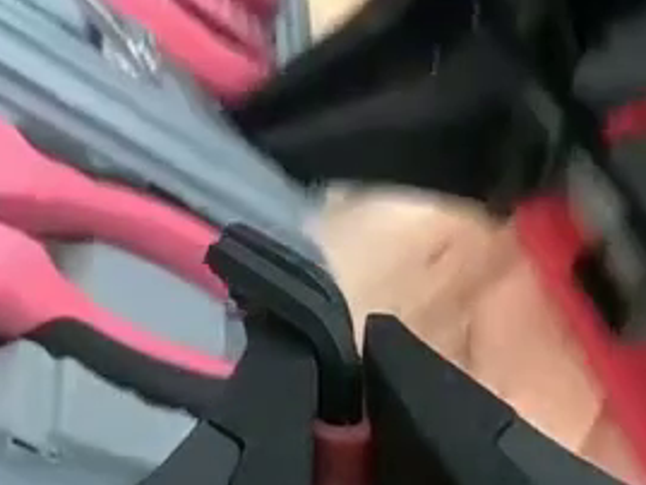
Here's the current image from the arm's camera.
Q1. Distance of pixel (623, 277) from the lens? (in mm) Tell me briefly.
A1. It's roughly 200 millimeters from the lens.

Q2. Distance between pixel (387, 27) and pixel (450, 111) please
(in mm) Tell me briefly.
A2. About 37 millimeters, straight-line.

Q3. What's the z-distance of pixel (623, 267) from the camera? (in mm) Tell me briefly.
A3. Depth: 199 millimeters.

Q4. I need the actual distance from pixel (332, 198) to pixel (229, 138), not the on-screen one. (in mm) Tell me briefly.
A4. 76 millimeters

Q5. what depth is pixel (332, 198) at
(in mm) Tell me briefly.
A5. That's 298 millimeters.

